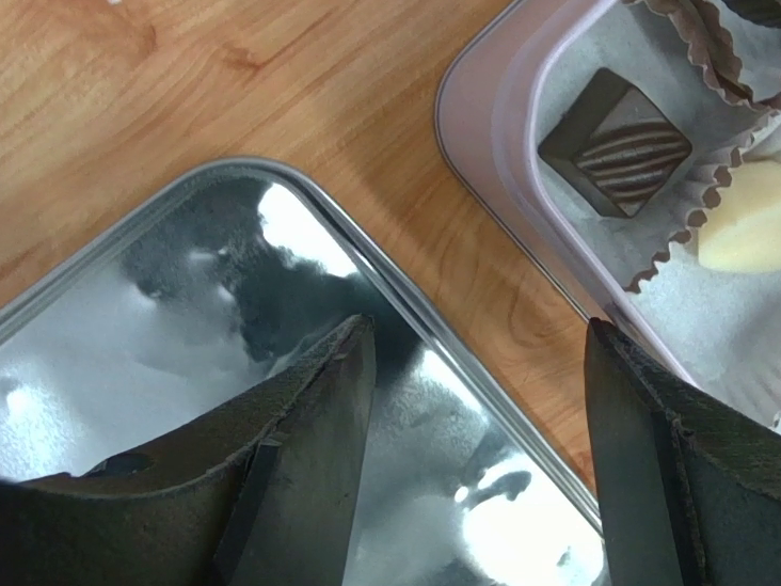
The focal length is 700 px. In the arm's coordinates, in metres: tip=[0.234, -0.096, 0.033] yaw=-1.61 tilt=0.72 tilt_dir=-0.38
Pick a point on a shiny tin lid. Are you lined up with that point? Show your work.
Shiny tin lid: pixel (111, 338)
Spot straight below the gripper: (449, 302)
Offset right in the picture ≈ -0.078 m
Offset up in the picture ≈ -0.001 m
Picture right, in the arm's axes = (cos(yaw), sin(yaw)) = (cos(-1.61), sin(-1.61)) = (-0.039, -0.999)
Picture up, in the arm's axes = (-sin(yaw), cos(yaw)) = (0.999, -0.039)
Move = offset right · picture right + offset up · picture up = -0.078 · (-0.039, -0.999) + (-0.001) · (0.999, -0.039) = (0.002, 0.078) m
Goal = tip + move = (0.234, -0.096) + (0.002, 0.078) = (0.236, -0.018) m
Length of the move = √(0.002² + 0.078²) = 0.078 m
Lined up (within 0.02 m)? 0.078 ≥ 0.02, so no
